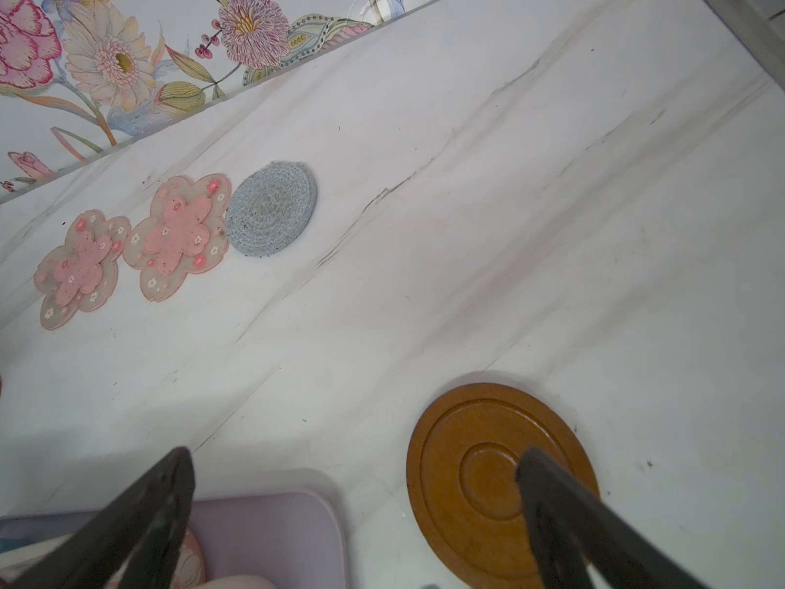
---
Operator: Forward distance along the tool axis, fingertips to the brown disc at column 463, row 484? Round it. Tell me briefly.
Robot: I'd say 7 centimetres.
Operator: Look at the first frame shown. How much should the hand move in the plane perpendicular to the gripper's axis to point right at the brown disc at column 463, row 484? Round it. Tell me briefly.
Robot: Move the gripper 7 centimetres right and 12 centimetres down.
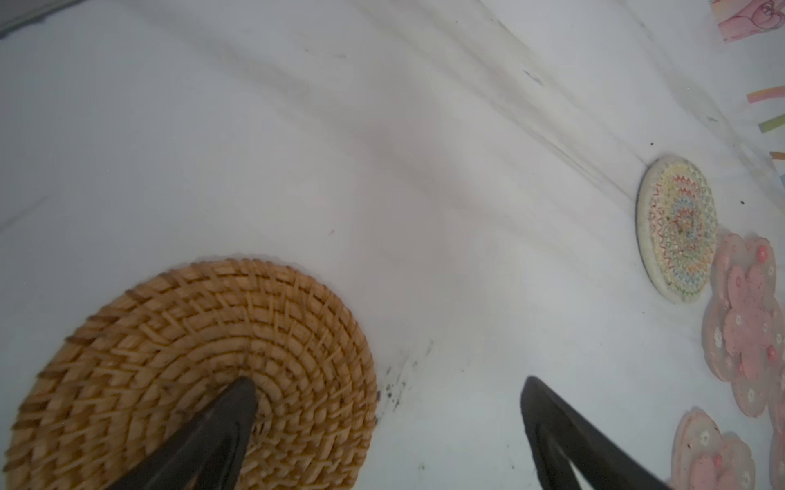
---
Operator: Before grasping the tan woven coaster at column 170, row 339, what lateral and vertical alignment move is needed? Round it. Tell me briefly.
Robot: 7 centimetres left and 2 centimetres up, roughly.
